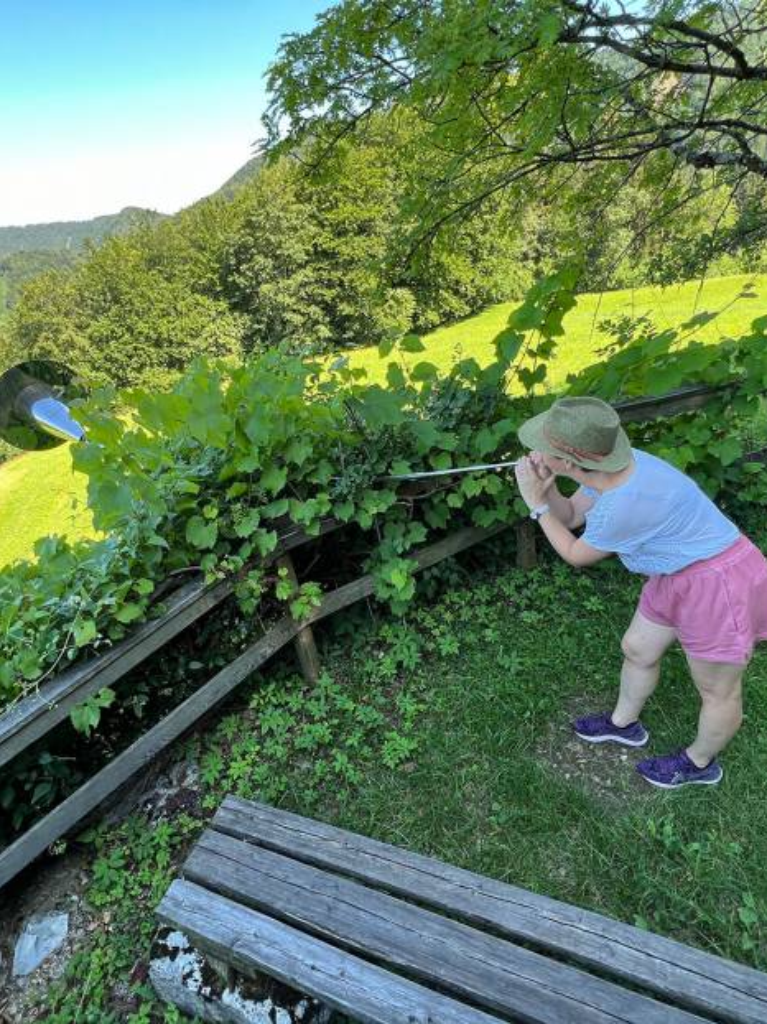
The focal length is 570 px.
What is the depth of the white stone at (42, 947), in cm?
239.5
